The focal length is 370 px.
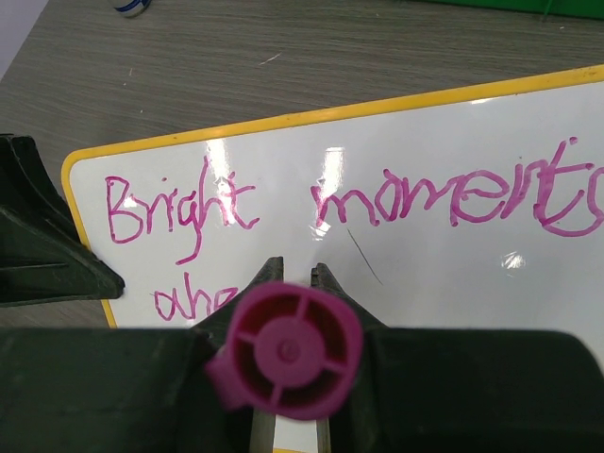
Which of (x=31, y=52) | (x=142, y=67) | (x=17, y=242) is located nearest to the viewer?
(x=17, y=242)

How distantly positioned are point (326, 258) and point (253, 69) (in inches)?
10.52

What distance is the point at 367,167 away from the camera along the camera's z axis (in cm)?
16.6

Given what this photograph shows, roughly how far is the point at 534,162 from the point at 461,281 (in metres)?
0.059

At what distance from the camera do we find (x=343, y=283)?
187mm

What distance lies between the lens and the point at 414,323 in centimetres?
18.1

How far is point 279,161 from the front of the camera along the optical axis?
178 mm

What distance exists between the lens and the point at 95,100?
17.41 inches

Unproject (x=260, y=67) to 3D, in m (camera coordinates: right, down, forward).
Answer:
(-0.043, -0.161, 0.374)

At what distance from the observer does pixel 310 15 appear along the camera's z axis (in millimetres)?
374

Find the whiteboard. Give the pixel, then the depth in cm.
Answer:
(453, 283), 17.0 cm

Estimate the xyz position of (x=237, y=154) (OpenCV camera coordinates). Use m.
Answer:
(-0.033, -0.036, 0.183)

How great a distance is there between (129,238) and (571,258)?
0.743 ft

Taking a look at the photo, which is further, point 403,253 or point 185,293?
point 185,293

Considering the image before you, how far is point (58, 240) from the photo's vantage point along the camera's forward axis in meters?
0.222

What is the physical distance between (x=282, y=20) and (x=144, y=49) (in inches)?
7.03

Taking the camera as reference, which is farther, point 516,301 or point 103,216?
point 103,216

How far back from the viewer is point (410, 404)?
3.0cm
